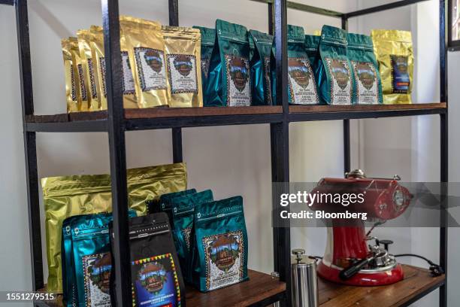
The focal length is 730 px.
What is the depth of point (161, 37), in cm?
176.8
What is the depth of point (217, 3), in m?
2.486
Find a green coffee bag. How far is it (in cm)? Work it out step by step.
Pixel: (229, 68)
Opposite edges: (227, 105), (231, 23)
Size in the image = √((231 - 227)² + (105 - 23)²) = 82 px
Actual size ≈ 22.1 cm
Depth = focal length × actual size / size in the image = 730 × 22.1 / 82 = 196.7 cm
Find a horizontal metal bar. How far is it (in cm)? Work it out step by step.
Pixel: (360, 115)
Opposite edges: (289, 118), (446, 110)
Size in the image = √((446 - 289)² + (118 - 110)²) = 157 px
Actual size ≈ 44.6 cm
Depth = focal length × actual size / size in the image = 730 × 44.6 / 157 = 207.4 cm
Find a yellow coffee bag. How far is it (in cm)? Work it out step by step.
Pixel: (183, 65)
Opposite edges: (180, 27), (187, 106)
Size in the image = √((187 - 180)² + (106 - 27)²) = 79 px
Actual size ≈ 19.9 cm
Depth = focal length × actual size / size in the image = 730 × 19.9 / 79 = 183.9 cm
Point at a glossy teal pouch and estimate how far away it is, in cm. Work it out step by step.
Pixel: (220, 244)
Opposite edges: (216, 288), (223, 199)
Size in the image = √((223 - 216)² + (288 - 199)²) = 89 px
Actual size ≈ 23.9 cm
Depth = focal length × actual size / size in the image = 730 × 23.9 / 89 = 196.0 cm
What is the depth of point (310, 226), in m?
2.923
